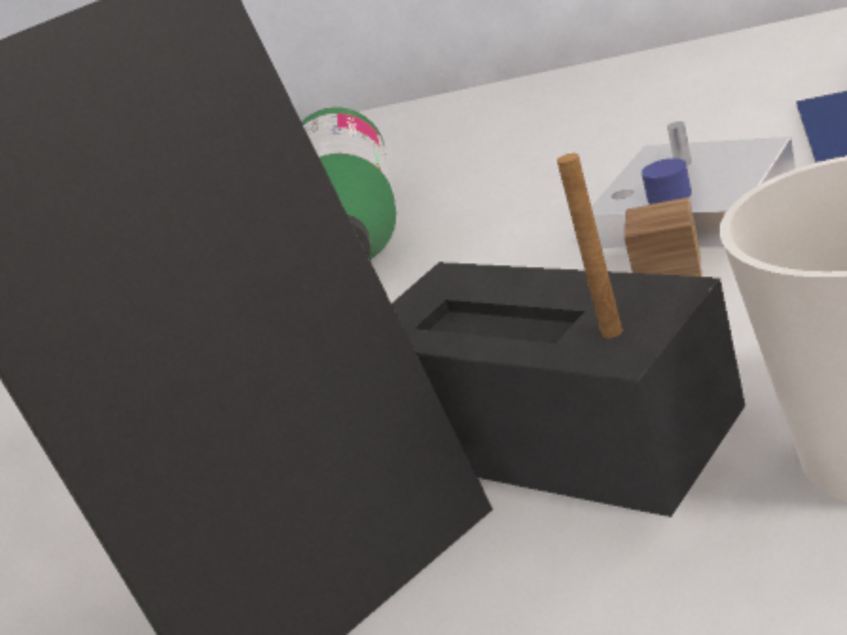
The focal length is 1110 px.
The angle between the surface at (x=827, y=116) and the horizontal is 0 deg.
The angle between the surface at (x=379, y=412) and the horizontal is 77 deg.
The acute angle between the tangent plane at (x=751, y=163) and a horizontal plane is 0 deg.
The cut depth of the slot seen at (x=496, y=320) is 5 mm.
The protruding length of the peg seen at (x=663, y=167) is 16 mm.
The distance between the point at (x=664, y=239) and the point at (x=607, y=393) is 158 mm.
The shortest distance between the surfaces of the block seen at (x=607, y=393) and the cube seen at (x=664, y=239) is 73 mm.
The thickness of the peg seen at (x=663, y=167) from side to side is 22 mm.
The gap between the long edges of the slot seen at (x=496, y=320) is 22 mm.
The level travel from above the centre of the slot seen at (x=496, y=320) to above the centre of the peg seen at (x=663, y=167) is 175 mm.
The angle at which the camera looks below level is 26 deg.
